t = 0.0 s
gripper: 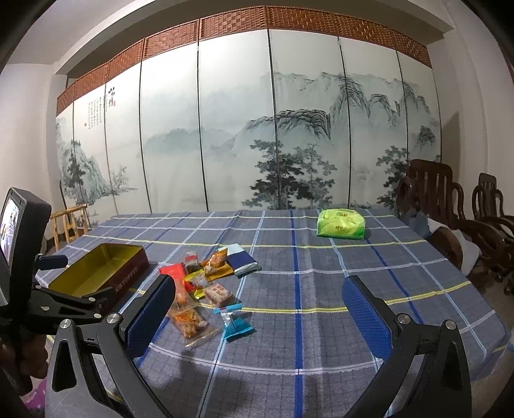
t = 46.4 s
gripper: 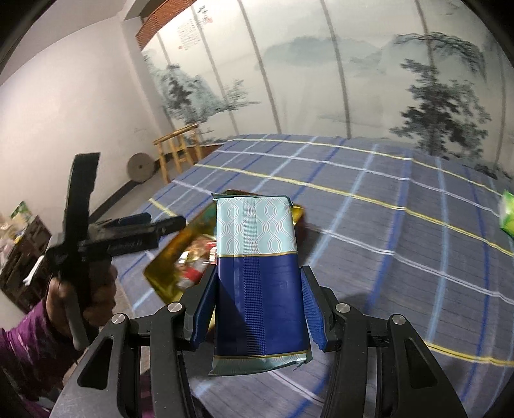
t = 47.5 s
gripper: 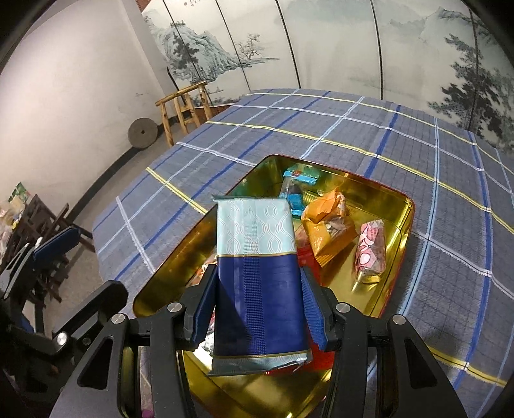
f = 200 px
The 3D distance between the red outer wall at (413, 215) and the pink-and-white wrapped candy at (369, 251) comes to 51 millimeters.
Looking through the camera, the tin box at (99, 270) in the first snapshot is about 390 millimeters away.
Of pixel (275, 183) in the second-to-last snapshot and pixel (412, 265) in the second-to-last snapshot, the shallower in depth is pixel (412, 265) in the second-to-last snapshot.
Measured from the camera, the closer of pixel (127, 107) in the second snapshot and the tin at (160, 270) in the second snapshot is the tin at (160, 270) in the second snapshot.
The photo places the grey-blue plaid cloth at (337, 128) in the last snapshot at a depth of 324 millimeters.
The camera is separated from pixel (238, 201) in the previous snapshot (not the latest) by 140 millimeters.
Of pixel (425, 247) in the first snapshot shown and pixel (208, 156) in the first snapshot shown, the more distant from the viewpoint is pixel (208, 156) in the first snapshot shown.
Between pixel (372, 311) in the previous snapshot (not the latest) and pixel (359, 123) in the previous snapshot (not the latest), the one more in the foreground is pixel (372, 311) in the previous snapshot (not the latest).
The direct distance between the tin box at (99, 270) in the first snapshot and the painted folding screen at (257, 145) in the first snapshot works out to 1057 millimeters.
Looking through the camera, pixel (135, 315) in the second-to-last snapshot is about 276 millimeters away.
